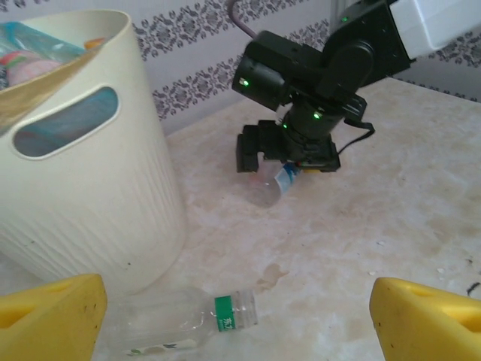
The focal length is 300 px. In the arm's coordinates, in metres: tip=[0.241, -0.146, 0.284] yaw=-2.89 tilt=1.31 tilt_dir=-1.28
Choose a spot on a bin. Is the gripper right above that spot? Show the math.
Bin: pixel (94, 204)
Spot straight below the gripper: below the picture
Gap right in the picture ≈ -0.152 m
Gap up in the picture ≈ 0.149 m
Picture right, in the arm's axes = (cos(yaw), sin(yaw)) = (cos(-2.89), sin(-2.89)) = (-0.969, -0.249)
Picture up, in the arm's axes = (-sin(yaw), cos(yaw)) = (0.249, -0.969)
Move = gap right * picture right + gap up * picture up = -0.152 * (-0.969, -0.249) + 0.149 * (0.249, -0.969) = (0.184, -0.107) m
Target = tip + move = (0.241, -0.146) + (0.184, -0.107) = (0.425, -0.253) m
Distance to move = sqrt(0.184^2 + (-0.107)^2) = 0.213 m
Lined up (within 0.02 m)? 0.213 >= 0.02, so no
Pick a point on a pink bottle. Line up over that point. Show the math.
Pink bottle: pixel (25, 65)
Spot straight below the gripper: below the picture
Gap right in the picture ≈ -0.182 m
Gap up in the picture ≈ 0.206 m
Picture right, in the arm's axes = (cos(yaw), sin(yaw)) = (cos(-2.89), sin(-2.89)) = (-0.969, -0.249)
Picture up, in the arm's axes = (-sin(yaw), cos(yaw)) = (0.249, -0.969)
Move = gap right * picture right + gap up * picture up = -0.182 * (-0.969, -0.249) + 0.206 * (0.249, -0.969) = (0.228, -0.154) m
Target = tip + move = (0.241, -0.146) + (0.228, -0.154) = (0.469, -0.300) m
Distance to move = sqrt(0.228^2 + (-0.154)^2) = 0.275 m
Already lined up (within 0.02 m)? 0.275 >= 0.02, so no
